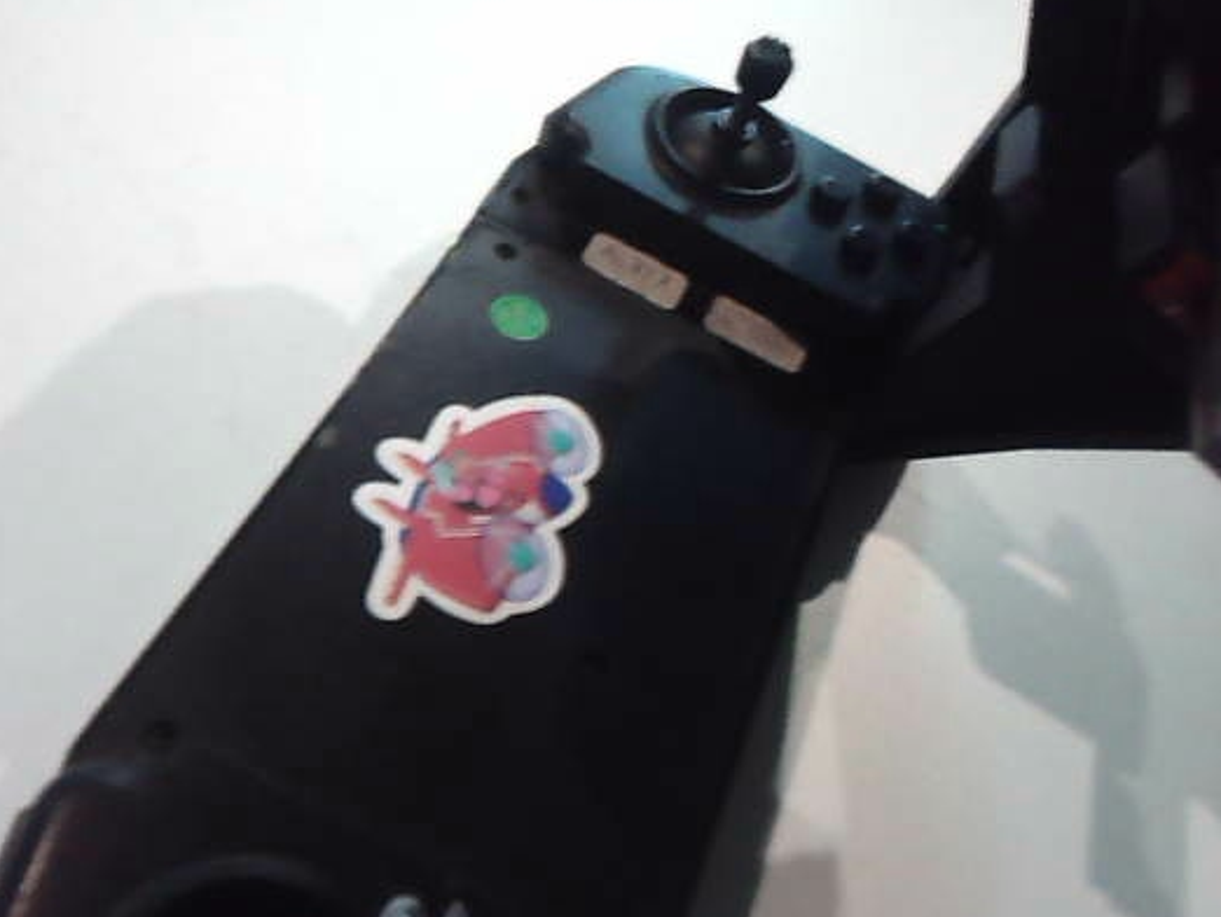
Operator: Please work out how wide the red cartoon sticker is. Use a full sentence.
Robot: The red cartoon sticker has a width of 3.5 cm.
Operator: In terms of distance to the camera, which is greater: the ribbed grey cap or the red cartoon sticker? Use a full sentence.
Robot: Of the ribbed grey cap and the red cartoon sticker, the more distant from the viewpoint is the ribbed grey cap.
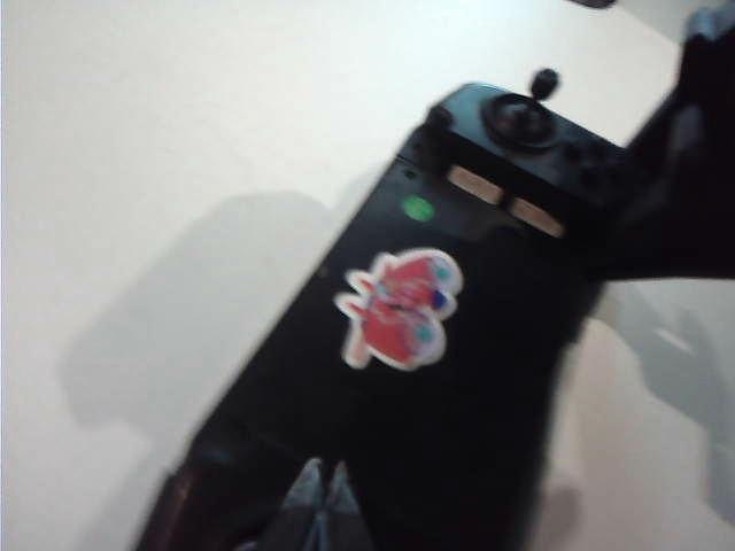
Operator: Please work out how wide the red sticker is. Use a full sentence.
Robot: The red sticker has a width of 3.5 cm.
